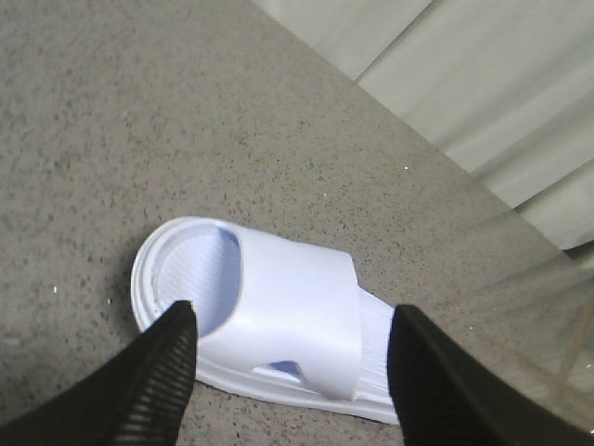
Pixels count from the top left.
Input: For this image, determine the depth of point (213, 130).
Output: 35.3 cm.
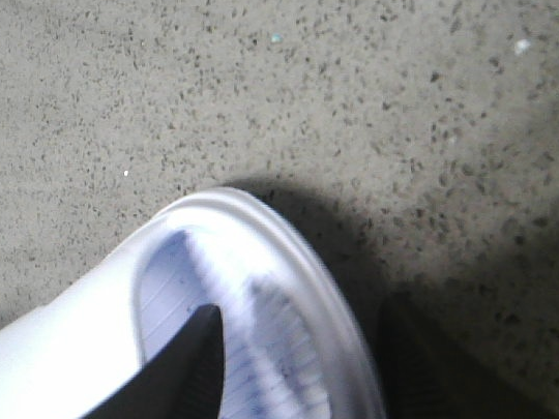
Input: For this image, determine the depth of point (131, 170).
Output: 20.4 cm.
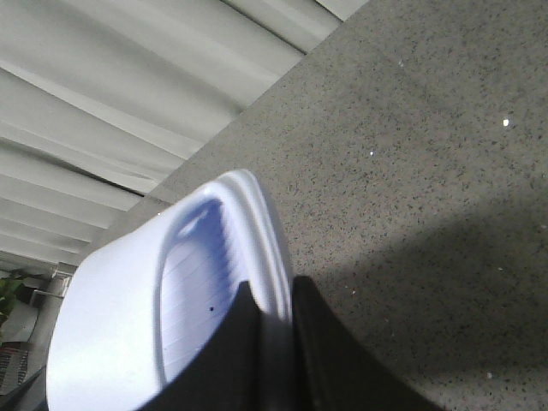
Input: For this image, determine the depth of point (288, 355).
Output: 9.0 cm.
